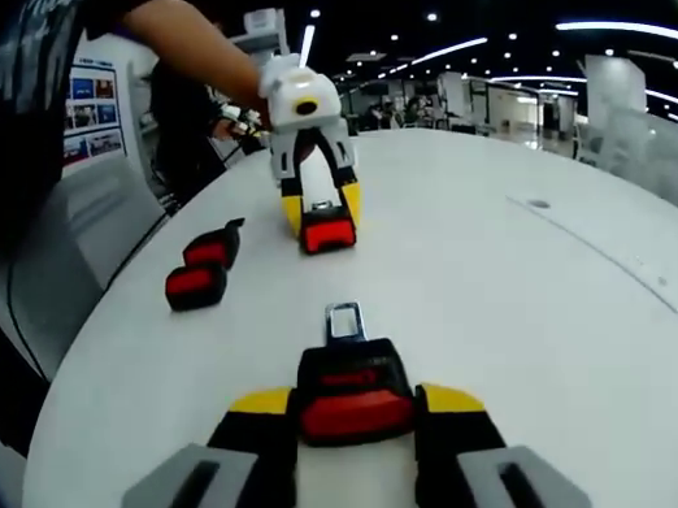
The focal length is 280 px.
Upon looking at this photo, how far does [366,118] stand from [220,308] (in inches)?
237.15

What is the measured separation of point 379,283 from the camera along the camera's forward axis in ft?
0.682

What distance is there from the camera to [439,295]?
0.185 meters

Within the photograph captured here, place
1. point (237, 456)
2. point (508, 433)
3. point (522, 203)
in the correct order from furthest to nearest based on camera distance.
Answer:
point (522, 203) → point (508, 433) → point (237, 456)

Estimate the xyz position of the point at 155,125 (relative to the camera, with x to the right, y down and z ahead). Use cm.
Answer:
(-177.7, -126.1, 200.1)

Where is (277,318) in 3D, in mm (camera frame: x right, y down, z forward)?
(-44, 45, 186)

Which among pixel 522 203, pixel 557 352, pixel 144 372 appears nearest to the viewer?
pixel 557 352

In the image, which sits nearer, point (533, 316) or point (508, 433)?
point (508, 433)

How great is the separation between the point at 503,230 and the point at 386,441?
0.817 feet

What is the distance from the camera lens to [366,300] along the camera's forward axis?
19.2 cm

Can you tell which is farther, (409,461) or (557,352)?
(557,352)

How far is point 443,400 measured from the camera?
8.6 cm

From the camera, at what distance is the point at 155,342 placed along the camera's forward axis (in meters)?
0.174

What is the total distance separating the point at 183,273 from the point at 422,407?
200 mm

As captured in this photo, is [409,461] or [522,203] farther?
[522,203]

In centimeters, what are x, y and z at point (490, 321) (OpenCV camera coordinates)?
(9.7, 4.3, 15.4)

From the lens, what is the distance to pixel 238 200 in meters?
0.501

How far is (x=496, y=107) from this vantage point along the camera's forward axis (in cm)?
465.1

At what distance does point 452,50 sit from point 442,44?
0.272 m

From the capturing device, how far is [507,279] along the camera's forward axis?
18.7 cm

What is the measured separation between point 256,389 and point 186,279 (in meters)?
0.114

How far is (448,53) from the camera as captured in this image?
434.6 centimetres

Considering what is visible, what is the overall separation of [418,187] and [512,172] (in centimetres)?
24.7
